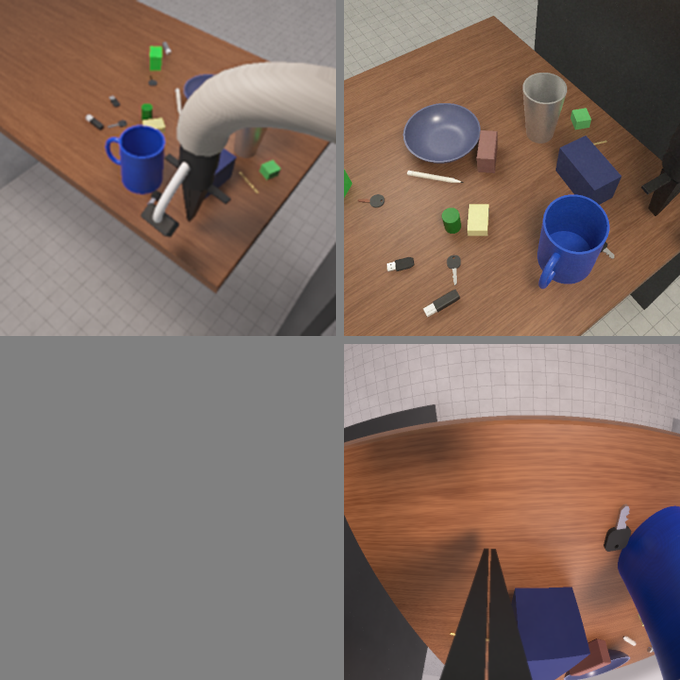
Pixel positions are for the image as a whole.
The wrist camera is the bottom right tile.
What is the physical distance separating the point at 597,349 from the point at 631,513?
0.980m

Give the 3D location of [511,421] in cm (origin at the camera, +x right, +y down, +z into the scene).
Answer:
(0.1, -4.6, 9.7)

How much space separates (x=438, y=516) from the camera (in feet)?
0.398

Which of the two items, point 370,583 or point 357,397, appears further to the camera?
point 357,397

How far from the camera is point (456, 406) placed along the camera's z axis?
794mm

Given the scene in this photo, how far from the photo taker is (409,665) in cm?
39.2

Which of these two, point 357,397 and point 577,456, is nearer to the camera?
point 577,456

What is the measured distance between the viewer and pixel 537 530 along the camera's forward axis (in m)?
0.133

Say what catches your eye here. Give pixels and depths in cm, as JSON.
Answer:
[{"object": "bowl", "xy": [602, 670], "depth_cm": 31.9}, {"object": "block", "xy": [550, 630], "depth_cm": 13.2}, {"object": "key", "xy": [619, 532], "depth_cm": 13.5}]

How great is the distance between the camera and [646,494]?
124 millimetres

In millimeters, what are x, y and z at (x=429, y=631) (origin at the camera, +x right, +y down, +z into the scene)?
(-98, 148, 208)

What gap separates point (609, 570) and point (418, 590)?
0.564ft

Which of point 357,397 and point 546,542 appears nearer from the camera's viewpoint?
point 546,542

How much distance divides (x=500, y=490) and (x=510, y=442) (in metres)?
0.028

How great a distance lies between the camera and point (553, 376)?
756 mm

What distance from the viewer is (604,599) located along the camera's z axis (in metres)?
0.189

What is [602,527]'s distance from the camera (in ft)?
0.446

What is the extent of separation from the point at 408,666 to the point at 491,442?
0.590 metres
